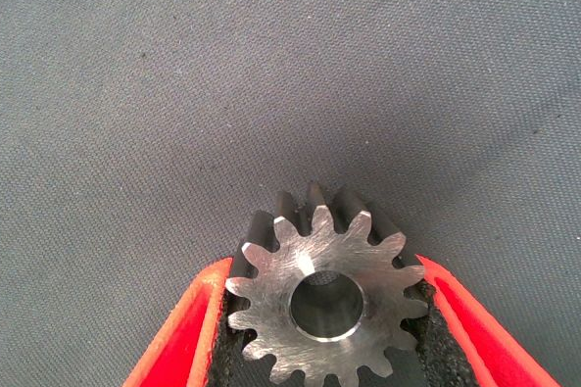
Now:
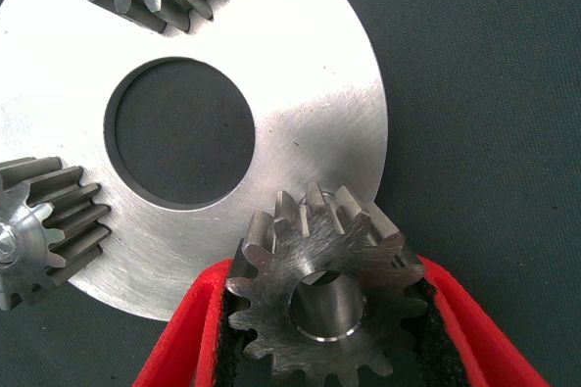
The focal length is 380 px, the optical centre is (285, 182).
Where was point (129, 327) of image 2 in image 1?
out of view
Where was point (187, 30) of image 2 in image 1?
out of view
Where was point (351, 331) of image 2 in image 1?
moved
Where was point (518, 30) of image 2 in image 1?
out of view
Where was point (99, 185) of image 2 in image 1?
out of view
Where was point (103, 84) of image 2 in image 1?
out of view
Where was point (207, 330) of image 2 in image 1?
on the gripper
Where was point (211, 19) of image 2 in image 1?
out of view
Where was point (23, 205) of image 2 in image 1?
out of view
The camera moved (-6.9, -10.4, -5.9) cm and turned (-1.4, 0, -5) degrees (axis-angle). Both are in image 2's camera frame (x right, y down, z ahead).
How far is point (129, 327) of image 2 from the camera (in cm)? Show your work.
Same point in image 1: out of view, so can't triangulate
Estimated depth: about 14.3 cm
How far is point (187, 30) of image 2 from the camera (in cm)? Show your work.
Same point in image 1: out of view, so can't triangulate
Estimated depth: about 11.5 cm
